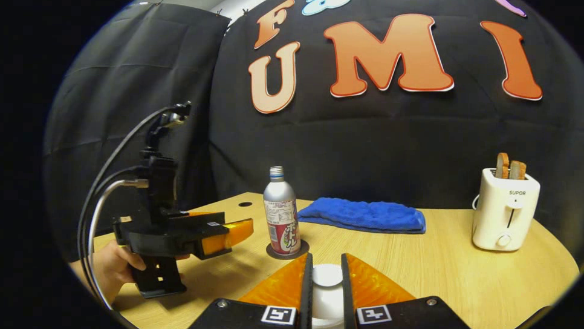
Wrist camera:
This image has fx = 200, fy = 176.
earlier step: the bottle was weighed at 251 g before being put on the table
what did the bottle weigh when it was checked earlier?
251 g
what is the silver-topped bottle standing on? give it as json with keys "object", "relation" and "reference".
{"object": "bottle", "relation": "on", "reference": "dark coaster"}
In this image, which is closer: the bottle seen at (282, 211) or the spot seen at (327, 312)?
spot seen at (327, 312)
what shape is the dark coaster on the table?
it's a flat round disc.
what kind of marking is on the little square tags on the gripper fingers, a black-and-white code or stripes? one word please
code
